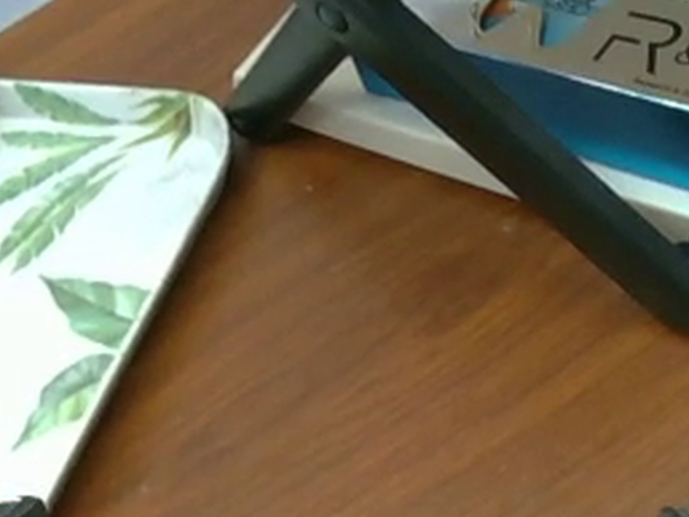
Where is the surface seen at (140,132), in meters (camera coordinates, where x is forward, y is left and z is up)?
(0.511, 0.096, 0.059)

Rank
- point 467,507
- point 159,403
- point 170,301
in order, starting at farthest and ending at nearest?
1. point 170,301
2. point 159,403
3. point 467,507

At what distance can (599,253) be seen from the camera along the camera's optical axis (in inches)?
13.52

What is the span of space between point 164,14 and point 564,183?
1.008ft

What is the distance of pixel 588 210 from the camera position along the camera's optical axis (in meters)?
0.334

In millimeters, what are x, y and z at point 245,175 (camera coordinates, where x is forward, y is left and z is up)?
(477, 44, 36)

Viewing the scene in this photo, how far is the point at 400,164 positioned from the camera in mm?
449

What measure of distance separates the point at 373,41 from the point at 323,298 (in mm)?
122

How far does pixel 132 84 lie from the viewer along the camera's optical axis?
0.544 m

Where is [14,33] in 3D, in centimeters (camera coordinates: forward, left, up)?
(60.6, 18.2, 12.4)

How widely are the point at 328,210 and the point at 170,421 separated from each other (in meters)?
0.111

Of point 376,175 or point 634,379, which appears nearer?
point 634,379

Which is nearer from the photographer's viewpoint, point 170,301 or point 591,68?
point 591,68

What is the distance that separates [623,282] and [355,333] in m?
0.107

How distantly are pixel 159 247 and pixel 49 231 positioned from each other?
0.206 feet

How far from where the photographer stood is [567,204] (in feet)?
1.102

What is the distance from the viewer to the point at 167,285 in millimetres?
434

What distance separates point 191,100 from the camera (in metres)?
0.492

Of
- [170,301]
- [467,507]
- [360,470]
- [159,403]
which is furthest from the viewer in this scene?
[170,301]

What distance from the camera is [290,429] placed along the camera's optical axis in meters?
0.386

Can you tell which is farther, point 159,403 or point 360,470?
point 159,403

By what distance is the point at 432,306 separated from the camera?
0.399m

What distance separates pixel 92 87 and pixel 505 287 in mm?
241
